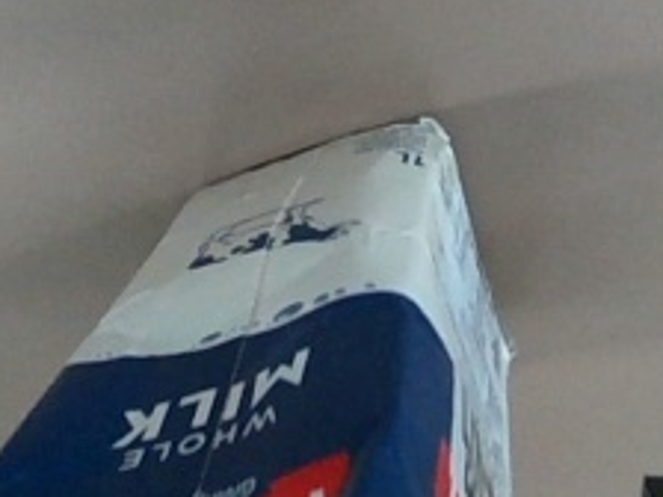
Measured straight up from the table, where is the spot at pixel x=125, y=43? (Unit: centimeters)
~0.0 centimeters
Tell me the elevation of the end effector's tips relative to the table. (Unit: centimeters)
~15.4 centimeters
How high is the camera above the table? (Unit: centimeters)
~29.4 centimeters
